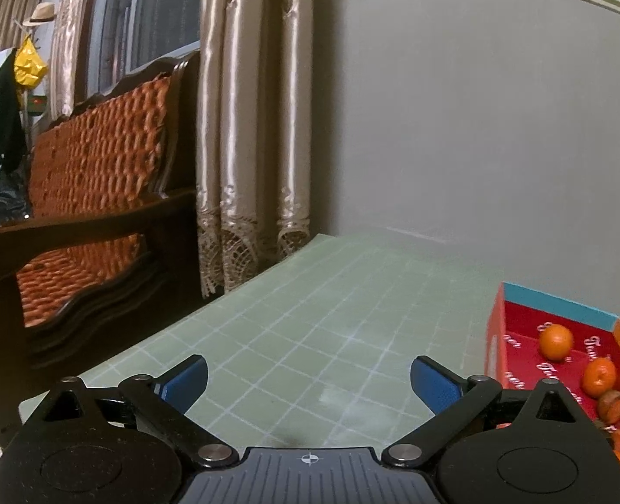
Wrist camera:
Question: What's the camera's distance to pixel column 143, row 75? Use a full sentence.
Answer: In camera coordinates, pixel column 143, row 75 has a depth of 675 mm.

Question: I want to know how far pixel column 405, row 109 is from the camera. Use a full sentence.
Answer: From the viewpoint of this photo, pixel column 405, row 109 is 496 mm away.

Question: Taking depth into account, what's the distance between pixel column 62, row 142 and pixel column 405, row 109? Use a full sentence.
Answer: Between pixel column 62, row 142 and pixel column 405, row 109, the distance is 1248 mm.

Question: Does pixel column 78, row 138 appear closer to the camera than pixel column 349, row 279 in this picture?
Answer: No.

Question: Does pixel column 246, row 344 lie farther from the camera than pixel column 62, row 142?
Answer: No.

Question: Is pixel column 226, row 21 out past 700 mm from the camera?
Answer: No.

